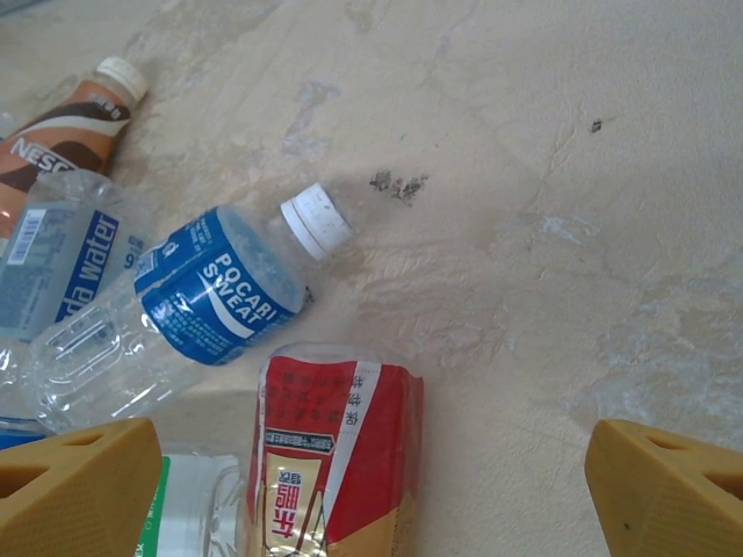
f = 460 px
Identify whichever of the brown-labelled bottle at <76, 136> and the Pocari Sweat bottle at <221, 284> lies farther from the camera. the brown-labelled bottle
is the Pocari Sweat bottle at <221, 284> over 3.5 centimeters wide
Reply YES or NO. YES
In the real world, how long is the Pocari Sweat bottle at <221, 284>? 16.0 centimeters
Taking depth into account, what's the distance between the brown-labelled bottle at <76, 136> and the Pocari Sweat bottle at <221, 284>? 19.7 centimeters
